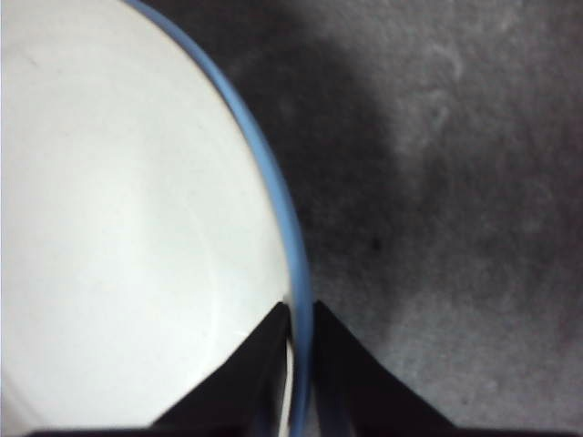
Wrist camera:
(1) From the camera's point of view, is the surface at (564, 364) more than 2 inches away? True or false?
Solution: True.
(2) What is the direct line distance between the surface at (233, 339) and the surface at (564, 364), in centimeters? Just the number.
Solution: 10.2
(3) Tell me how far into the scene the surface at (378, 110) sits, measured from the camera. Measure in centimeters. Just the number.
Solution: 12.7
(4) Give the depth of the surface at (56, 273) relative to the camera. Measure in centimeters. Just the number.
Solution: 17.1
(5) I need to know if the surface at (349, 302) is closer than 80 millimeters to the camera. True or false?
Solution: False.
